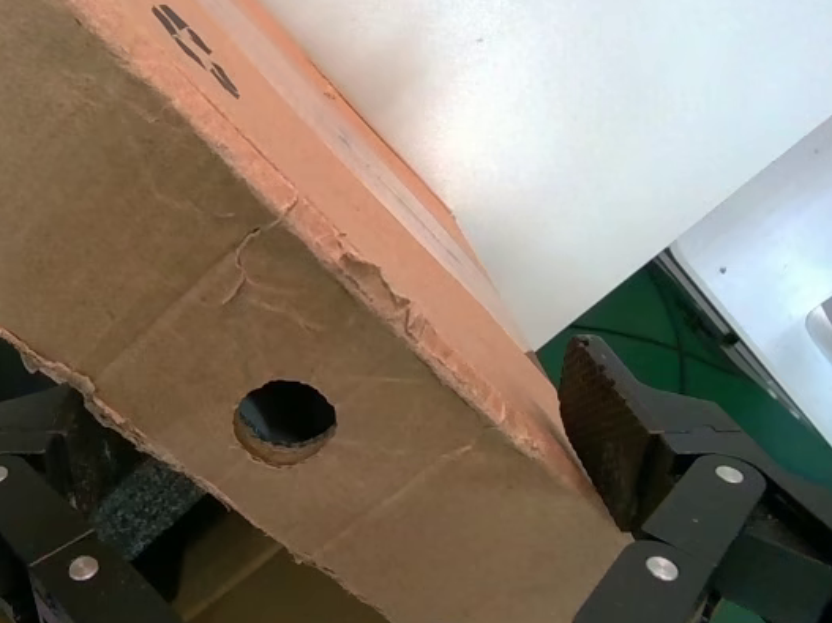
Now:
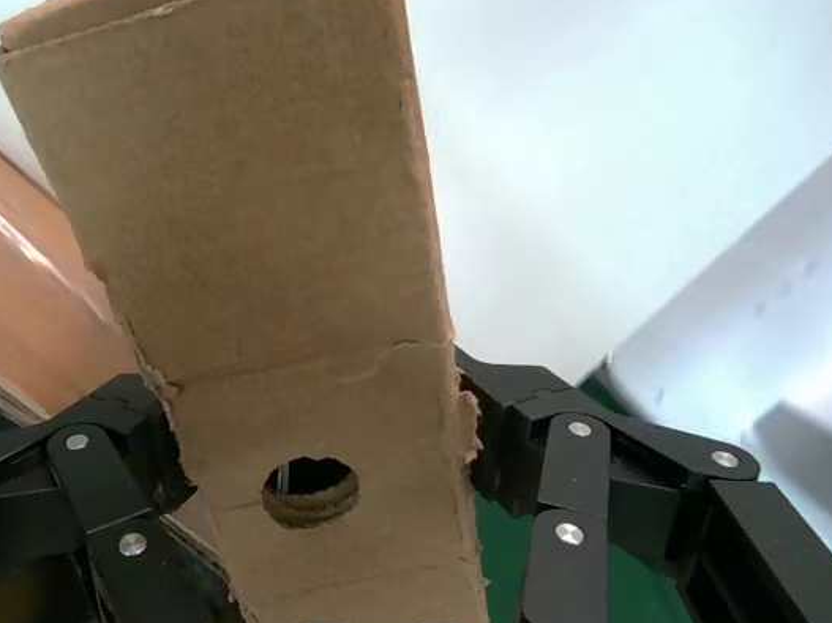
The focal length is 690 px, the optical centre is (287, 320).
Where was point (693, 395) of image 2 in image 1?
[761, 274]
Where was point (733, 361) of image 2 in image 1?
[810, 236]
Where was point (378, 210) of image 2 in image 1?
moved
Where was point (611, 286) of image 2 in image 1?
[719, 129]
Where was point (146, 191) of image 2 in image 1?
moved
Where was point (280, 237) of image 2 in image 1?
moved
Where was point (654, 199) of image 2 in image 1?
[793, 9]
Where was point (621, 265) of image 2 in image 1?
[735, 102]
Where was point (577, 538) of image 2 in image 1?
on the gripper
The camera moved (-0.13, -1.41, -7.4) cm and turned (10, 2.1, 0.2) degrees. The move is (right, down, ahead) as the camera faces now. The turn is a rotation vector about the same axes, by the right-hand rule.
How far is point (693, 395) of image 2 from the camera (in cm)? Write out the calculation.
Match in image 1: (761, 274)
Lens distortion: small
With the camera's turn undone = (761, 274) rotated by (-10, -2.1, -0.2) degrees = (726, 393)
Parallax in x = 726 − 693 = 33 px
Pixels from centre = 726 − 287 = 439 px
Depth = (focal length × move right − pixels from centre × move ahead) ÷ parallax = (690 × (-0.13) − 439 × (-7.4)) ÷ 33 = (-89.7 − (-3248.6)) ÷ 33 = 3158.9 ÷ 33 = 95.7 cm
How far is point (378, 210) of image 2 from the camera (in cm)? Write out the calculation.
Match in image 1: it moved, so can't triangulate
Depth by eye ≈ 10.7 cm
